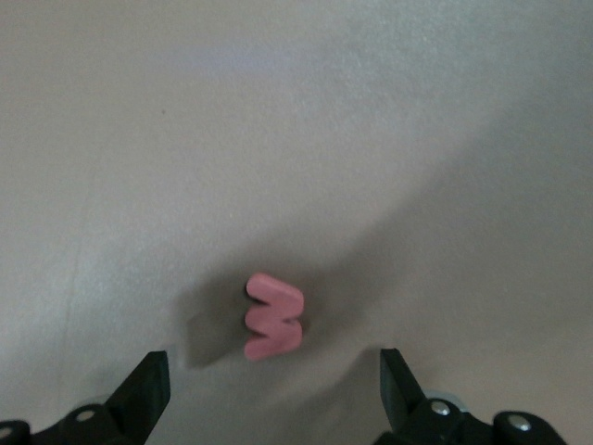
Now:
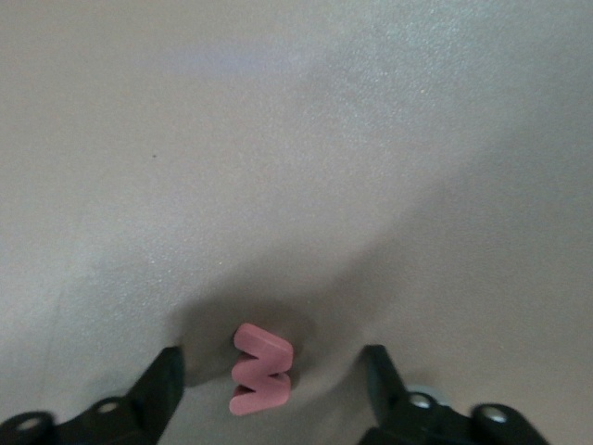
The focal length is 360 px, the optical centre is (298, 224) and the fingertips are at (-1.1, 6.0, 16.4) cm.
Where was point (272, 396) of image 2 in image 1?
[285, 341]
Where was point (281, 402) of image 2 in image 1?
[293, 347]
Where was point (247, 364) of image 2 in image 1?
[260, 311]
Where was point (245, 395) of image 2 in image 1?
[258, 341]
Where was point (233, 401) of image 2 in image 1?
[248, 347]
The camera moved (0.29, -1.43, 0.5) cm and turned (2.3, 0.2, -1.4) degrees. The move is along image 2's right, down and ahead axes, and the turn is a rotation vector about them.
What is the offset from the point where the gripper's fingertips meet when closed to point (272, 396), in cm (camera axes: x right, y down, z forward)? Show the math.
In image 1: (285, 341)
Lens distortion: small
Corrected for the turn = (285, 341) rotated by (-2.3, -0.2, 1.4) degrees = (280, 357)
Parallax in y = 357 - 396 = -39 px
Pixels from centre = 357 - 224 = 133 px
Depth = (focal length * move down - pixels from centre * move ahead) / parallax = (360 * (-1.43) - 133 * 0.5) / (-39) = (-514.8 - 66.5) / (-39) = -581.3 / (-39) = 14.9 cm
Right of the camera = (x - centre x) * depth / focal length = (272 - 298) * 14.9 / 360 = -1.1 cm
Down from the camera = (y - centre y) * depth / focal length = (396 - 224) * 14.9 / 360 = 7.1 cm
Offset = (right, down, depth) - fingertips = (-1.1, 7.1, 14.9) - (-1.1, 6.0, 16.4) = (0.0, 1.1, -1.5) cm
Is that point where the fingertips would close? maybe
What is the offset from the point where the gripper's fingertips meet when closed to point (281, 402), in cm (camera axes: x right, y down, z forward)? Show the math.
In image 1: (293, 347)
Lens distortion: small
Corrected for the turn = (293, 347) rotated by (-2.3, -0.2, 1.4) degrees = (288, 363)
Parallax in y = 363 - 402 = -39 px
Pixels from centre = 363 - 224 = 139 px
Depth = (focal length * move down - pixels from centre * move ahead) / parallax = (360 * (-1.43) - 139 * 0.5) / (-39) = (-514.8 - 69.5) / (-39) = -584.3 / (-39) = 15.0 cm
Right of the camera = (x - centre x) * depth / focal length = (281 - 298) * 15.0 / 360 = -0.7 cm
Down from the camera = (y - centre y) * depth / focal length = (402 - 224) * 15.0 / 360 = 7.4 cm
Offset = (right, down, depth) - fingertips = (-0.7, 7.4, 15.0) - (-1.1, 6.0, 16.4) = (0.4, 1.4, -1.4) cm
Is that point where the fingertips would close? maybe
